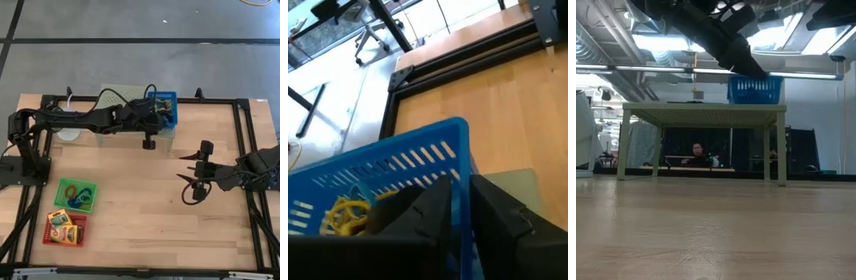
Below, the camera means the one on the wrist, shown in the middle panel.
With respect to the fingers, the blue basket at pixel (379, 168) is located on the left.
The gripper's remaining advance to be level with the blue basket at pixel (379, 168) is 5.5 centimetres.
